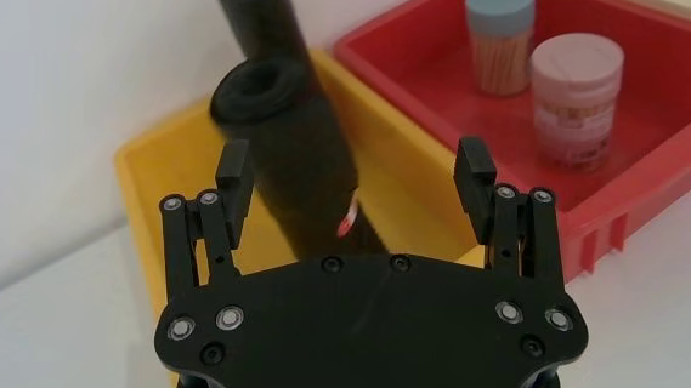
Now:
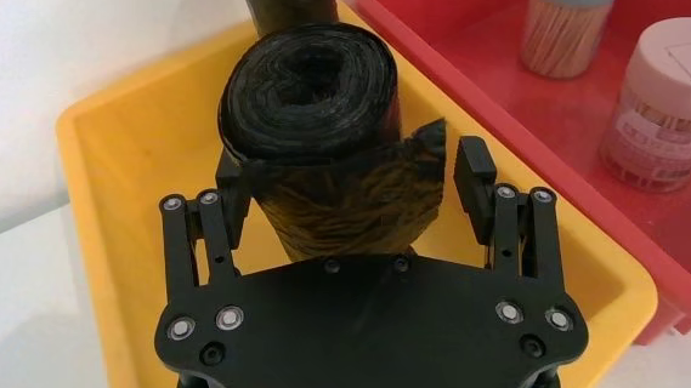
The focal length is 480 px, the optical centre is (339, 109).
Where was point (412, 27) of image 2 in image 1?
[385, 67]
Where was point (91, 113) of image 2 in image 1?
[139, 149]
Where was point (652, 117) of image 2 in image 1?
[551, 110]
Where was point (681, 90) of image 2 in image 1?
[560, 86]
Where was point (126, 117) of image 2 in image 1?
[165, 151]
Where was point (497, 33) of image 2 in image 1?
[458, 66]
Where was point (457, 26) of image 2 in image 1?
[425, 63]
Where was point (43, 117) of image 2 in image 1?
[103, 157]
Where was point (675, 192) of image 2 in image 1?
[593, 172]
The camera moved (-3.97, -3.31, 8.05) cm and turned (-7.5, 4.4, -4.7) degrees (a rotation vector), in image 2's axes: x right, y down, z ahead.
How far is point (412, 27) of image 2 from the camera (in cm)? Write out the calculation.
In image 1: (385, 67)
Lens distortion: small
Corrected for the turn = (385, 67) rotated by (7.5, -4.4, 4.7) degrees = (354, 5)
Disparity in x = 354 - 412 = -58 px
Pixels from centre = 354 - 339 = 15 px
Depth = (focal length · move right - pixels from centre · move ahead) / disparity = (480 · (-3.97) - 15 · 8.05) / (-58) = (-1905.6 - 120.75) / (-58) = -2026.35 / (-58) = 34.9 cm
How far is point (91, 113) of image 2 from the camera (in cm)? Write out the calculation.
In image 1: (139, 149)
Lens distortion: small
Corrected for the turn = (139, 149) rotated by (7.5, -4.4, 4.7) degrees = (94, 68)
Disparity in y = 68 - 113 = -45 px
Pixels from centre = 68 - 109 = -41 px
Depth = (focal length · move down - pixels from centre · move ahead) / disparity = (480 · (-3.31) - (-41) · 8.05) / (-45) = (-1588.8 - (-330.05)) / (-45) = -1258.75 / (-45) = 28.0 cm
